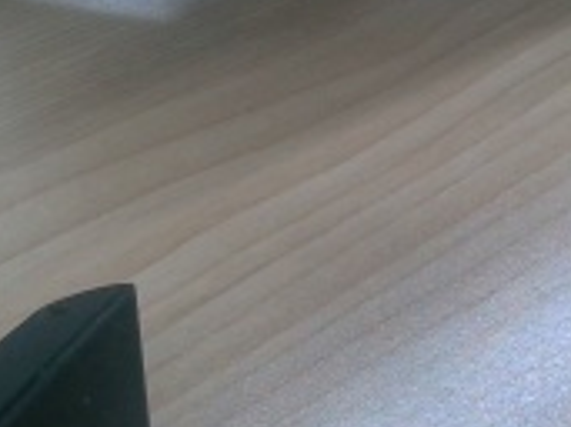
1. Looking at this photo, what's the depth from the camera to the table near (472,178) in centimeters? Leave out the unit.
13.9
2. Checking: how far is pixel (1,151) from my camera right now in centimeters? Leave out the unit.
16.4
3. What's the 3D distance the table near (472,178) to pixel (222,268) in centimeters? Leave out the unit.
5.1
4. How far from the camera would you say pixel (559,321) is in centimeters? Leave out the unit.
11.6
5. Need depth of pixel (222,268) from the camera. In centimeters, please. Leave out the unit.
13.5
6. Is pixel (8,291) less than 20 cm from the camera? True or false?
true
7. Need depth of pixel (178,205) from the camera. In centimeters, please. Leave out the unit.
14.6
